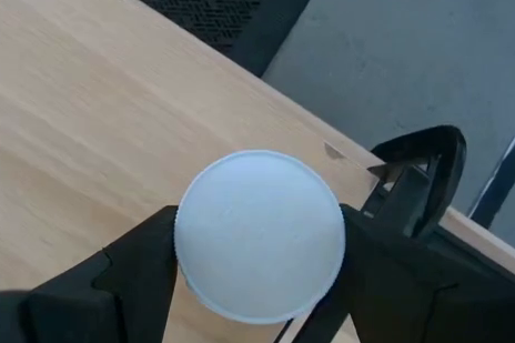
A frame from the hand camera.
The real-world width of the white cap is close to 0.04 m.
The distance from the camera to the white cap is 0.09 m.
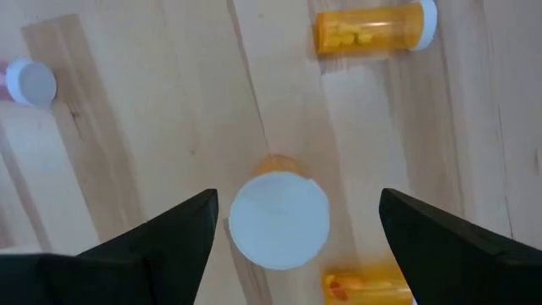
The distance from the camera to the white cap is 0.12 m.
